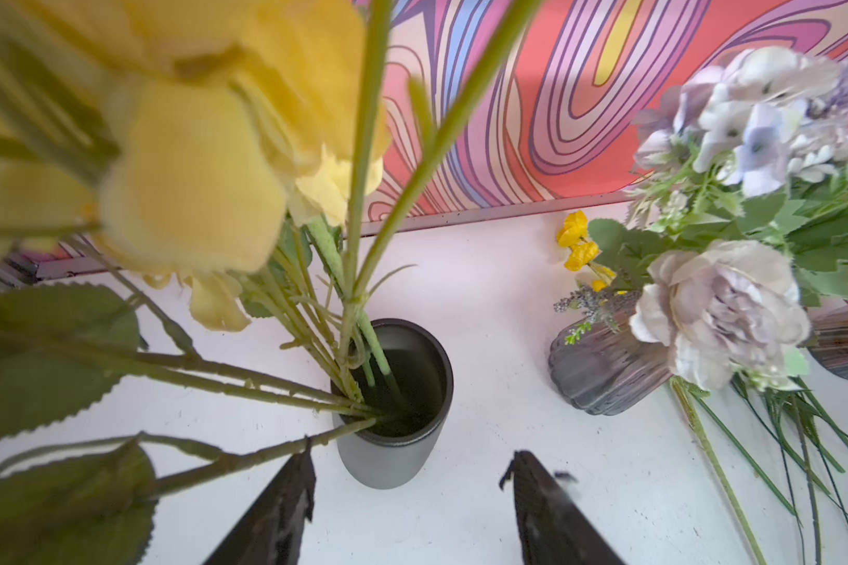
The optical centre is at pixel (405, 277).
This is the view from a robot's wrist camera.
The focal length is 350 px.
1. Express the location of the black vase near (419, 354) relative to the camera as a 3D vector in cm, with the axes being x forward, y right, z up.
(22.3, 0.6, -4.6)
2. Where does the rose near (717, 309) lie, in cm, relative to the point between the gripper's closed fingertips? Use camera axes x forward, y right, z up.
(6.0, 13.7, 3.7)
